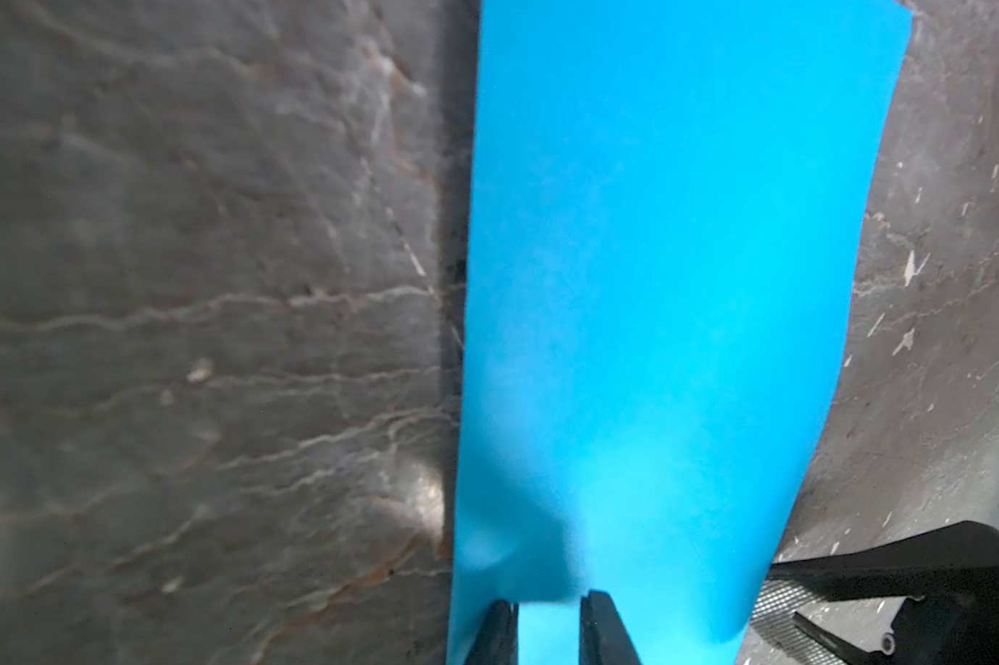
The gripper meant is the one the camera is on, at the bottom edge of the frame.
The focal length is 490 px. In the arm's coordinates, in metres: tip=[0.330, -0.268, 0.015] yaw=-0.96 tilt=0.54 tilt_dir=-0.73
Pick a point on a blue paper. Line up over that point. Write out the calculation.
Blue paper: at (688, 73)
Going straight down, the gripper lands at: (536, 619)
Error right in the picture ≈ 0.025 m
Error up in the picture ≈ 0.092 m
Picture right, in the arm's axes = (cos(yaw), sin(yaw)) = (cos(-0.96), sin(-0.96)) = (0.574, -0.819)
Picture up, in the arm's axes = (-sin(yaw), cos(yaw)) = (0.819, 0.574)
Move = error right * picture right + error up * picture up = 0.025 * (0.574, -0.819) + 0.092 * (0.819, 0.574) = (0.090, 0.032) m
Target = tip + move = (0.330, -0.268) + (0.090, 0.032) = (0.420, -0.236) m
Length of the move = sqrt(0.090^2 + 0.032^2) = 0.096 m
Lined up before the move (within 0.02 m)? 0.096 >= 0.02, so no
